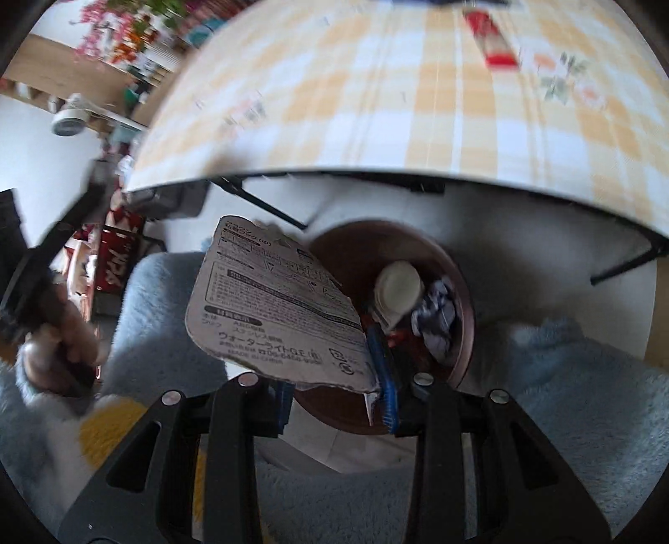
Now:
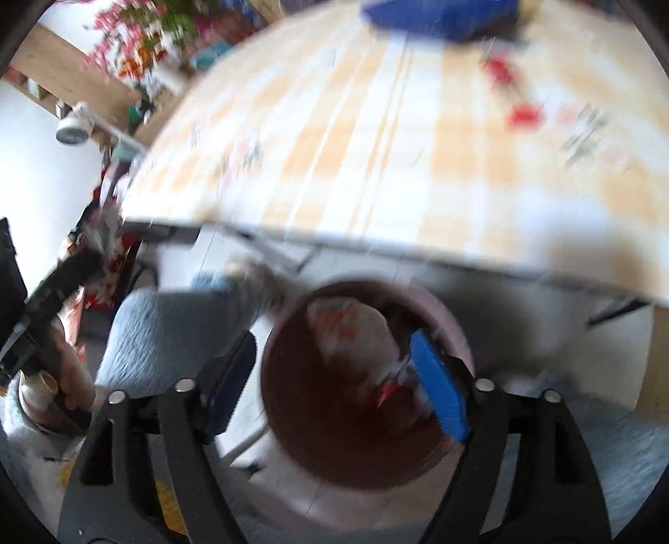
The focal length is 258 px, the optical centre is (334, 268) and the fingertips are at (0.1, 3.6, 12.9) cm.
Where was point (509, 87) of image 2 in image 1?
[486, 38]
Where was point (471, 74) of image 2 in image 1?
[451, 29]
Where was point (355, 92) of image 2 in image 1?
[346, 49]
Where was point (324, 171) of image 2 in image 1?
[320, 115]
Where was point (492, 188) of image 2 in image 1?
[475, 118]
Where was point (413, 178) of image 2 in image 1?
[401, 113]
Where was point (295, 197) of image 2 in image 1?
[295, 140]
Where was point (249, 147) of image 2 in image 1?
[250, 105]
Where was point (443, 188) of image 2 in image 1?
[429, 119]
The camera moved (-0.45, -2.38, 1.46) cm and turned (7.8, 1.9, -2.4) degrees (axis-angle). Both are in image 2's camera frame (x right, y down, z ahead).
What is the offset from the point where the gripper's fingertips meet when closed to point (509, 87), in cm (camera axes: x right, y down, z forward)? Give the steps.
Same point in image 1: (486, 38)
Lens distortion: too large to triangulate
Depth ≈ 11.2 cm
Right of the camera ≈ 11.9 cm
Down from the camera ≈ -12.4 cm
From the fingertips = (right, down, depth) − fingertips = (11.9, -12.4, 11.2) − (0.1, 3.6, 12.9) = (11.8, -16.0, -1.7) cm
Between the fingers? no
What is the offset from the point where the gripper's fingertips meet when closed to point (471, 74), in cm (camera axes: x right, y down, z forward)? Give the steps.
Same point in image 1: (451, 29)
Lens distortion: too large to triangulate
Depth ≈ 13.8 cm
Right of the camera ≈ 10.7 cm
Down from the camera ≈ -15.2 cm
From the fingertips = (right, down, depth) − fingertips = (10.7, -15.2, 13.8) − (0.1, 3.6, 12.9) = (10.6, -18.8, 0.9) cm
Between the fingers? no
